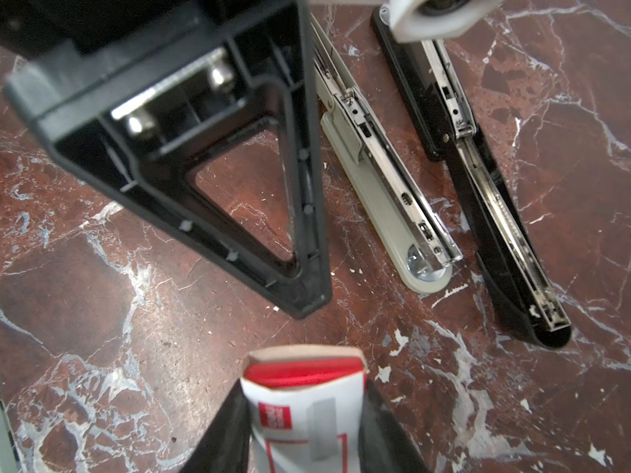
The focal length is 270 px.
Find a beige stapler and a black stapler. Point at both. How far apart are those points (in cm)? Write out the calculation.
Beige stapler: at (387, 192), depth ≈ 18.8 cm
Black stapler: at (506, 213), depth ≈ 18.1 cm
Gap across the image ≈ 8.1 cm
Depth gap = 18.8 − 18.1 = 0.7 cm
Total distance = √(gap across the image² + depth gap²) = √(8.1² + 0.7²) = 8.1 cm
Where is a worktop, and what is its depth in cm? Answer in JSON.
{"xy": [96, 327], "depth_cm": 18.3}
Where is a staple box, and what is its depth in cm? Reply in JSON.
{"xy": [301, 413], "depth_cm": 8.0}
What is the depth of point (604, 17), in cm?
25.4
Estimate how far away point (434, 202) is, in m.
0.210
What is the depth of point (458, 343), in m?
0.186
